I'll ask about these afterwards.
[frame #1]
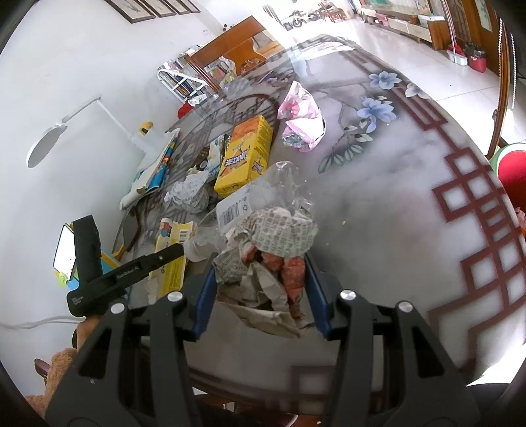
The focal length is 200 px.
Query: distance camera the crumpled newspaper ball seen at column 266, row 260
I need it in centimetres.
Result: about 9.6 centimetres
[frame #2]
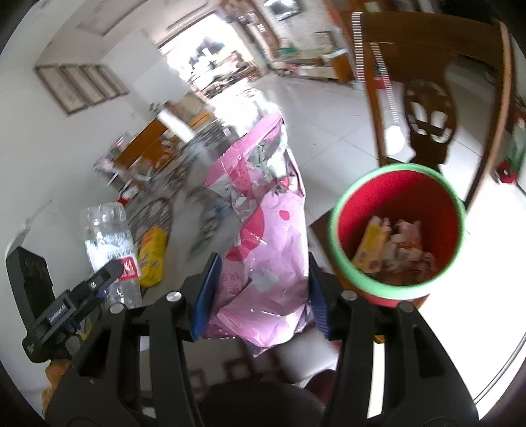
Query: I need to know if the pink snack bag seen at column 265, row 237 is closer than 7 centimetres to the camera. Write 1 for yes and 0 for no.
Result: 0
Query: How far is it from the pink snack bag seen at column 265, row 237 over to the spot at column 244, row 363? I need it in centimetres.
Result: about 19.0 centimetres
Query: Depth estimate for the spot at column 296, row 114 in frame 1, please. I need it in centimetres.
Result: about 24.8 centimetres
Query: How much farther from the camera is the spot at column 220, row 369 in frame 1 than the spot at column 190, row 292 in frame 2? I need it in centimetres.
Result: 7.9 centimetres
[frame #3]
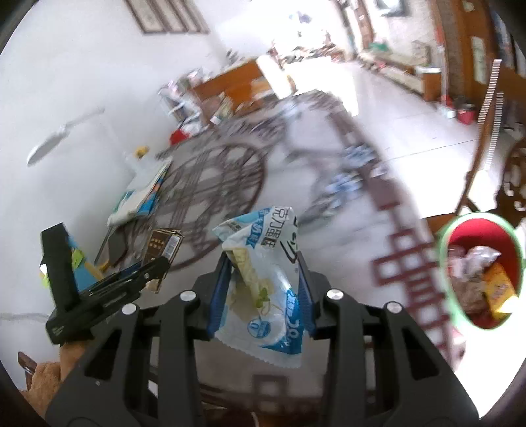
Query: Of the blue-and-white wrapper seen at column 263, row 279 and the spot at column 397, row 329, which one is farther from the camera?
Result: the blue-and-white wrapper seen at column 263, row 279
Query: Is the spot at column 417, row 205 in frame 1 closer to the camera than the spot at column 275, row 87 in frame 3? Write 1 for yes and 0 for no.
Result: 1
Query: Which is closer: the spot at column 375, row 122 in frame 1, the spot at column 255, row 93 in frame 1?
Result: the spot at column 375, row 122 in frame 1
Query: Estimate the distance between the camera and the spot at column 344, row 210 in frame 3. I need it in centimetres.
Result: about 28.7 centimetres
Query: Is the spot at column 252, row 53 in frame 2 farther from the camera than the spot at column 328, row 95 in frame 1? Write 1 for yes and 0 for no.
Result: 1
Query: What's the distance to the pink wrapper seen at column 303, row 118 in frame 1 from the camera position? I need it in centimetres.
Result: about 22.6 centimetres
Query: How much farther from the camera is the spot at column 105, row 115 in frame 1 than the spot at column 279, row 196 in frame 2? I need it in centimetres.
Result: 50.0 centimetres
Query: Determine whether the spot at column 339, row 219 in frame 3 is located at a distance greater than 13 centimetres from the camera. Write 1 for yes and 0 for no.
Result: 1
